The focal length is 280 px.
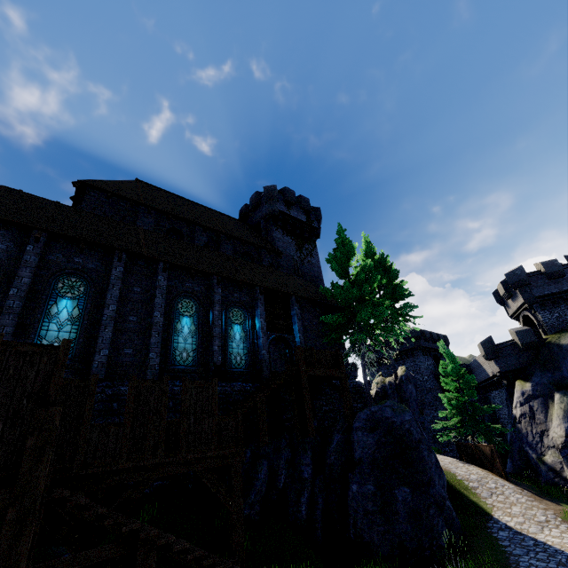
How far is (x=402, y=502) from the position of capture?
40.5 feet

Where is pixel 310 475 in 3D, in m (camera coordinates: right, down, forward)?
(1.18, 8.63, 12.81)

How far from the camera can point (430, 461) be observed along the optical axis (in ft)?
45.0

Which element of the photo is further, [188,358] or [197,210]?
[197,210]

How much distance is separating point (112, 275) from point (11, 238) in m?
3.79

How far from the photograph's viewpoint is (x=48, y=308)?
11.2m

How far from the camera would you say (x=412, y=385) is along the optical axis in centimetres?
2011

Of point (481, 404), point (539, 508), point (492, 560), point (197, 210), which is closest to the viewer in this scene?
point (492, 560)

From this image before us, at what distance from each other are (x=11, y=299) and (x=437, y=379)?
47212 mm

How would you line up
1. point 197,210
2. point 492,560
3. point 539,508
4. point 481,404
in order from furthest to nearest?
point 481,404 → point 197,210 → point 539,508 → point 492,560

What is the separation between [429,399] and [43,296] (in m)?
44.1

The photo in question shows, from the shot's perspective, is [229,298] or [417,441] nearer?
[417,441]

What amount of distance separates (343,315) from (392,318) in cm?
711

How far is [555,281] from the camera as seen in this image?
89.1ft

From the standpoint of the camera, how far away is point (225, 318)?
16094mm

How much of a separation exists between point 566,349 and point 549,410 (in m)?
5.45

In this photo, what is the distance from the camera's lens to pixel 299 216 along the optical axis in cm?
3036

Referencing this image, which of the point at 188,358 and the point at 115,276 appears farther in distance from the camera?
the point at 188,358

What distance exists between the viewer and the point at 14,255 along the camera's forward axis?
1121 centimetres

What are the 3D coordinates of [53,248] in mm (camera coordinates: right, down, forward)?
(-9883, -1542, 12188)

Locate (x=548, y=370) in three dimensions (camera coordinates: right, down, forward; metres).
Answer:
(22.11, 7.22, 23.70)

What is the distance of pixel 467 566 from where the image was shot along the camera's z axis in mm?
10750

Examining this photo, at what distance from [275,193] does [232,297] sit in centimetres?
1552
